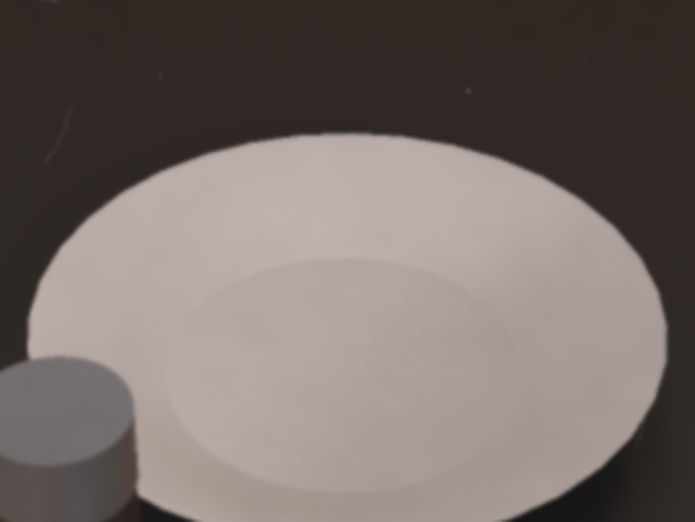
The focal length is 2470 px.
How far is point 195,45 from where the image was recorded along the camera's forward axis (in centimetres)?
95.8

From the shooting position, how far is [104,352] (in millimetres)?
798

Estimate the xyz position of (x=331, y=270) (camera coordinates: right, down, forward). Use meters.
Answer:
(-0.006, 0.003, 0.845)

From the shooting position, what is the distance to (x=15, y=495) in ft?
1.465

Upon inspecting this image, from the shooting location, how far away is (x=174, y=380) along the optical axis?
2.626 feet

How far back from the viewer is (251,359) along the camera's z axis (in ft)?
2.653

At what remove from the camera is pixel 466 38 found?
37.85 inches

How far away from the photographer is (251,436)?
78.0 cm

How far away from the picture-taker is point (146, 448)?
0.763m

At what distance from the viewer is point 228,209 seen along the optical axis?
0.853 meters
